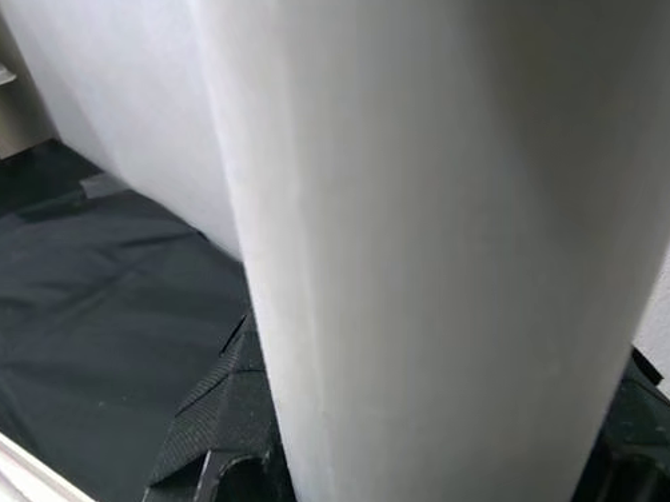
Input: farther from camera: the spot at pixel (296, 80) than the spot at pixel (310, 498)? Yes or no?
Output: No
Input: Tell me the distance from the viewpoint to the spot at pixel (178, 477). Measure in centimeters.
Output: ~6.2 cm
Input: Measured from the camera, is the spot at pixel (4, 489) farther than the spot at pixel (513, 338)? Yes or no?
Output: Yes
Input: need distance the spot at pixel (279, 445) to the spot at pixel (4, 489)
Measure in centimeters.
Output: ~30.6 cm
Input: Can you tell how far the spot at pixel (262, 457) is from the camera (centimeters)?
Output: ~6.1 cm
